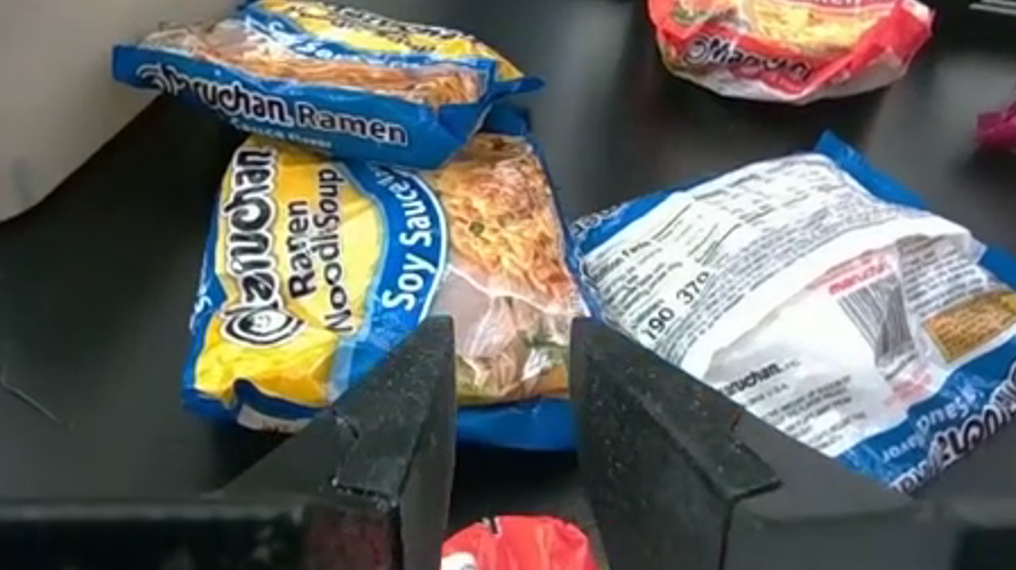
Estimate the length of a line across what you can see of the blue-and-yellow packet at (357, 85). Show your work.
Physical size ≈ 12.3 cm
Endpoints: (146, 39), (485, 113)
Size in pixels = √((485 - 146)² + (113 - 39)²) = 347 px
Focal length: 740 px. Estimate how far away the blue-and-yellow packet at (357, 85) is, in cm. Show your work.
Distance from the camera = focal length × physical size / size in pixels = 740 × 12.3 / 347 = 26.2 cm
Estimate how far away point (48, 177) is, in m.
0.25
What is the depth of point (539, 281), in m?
0.20
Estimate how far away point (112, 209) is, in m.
0.26
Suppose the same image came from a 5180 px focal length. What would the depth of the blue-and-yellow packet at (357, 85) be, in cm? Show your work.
Distance from the camera = focal length × physical size / size in pixels = 5180 × 12.3 / 347 = 183.6 cm
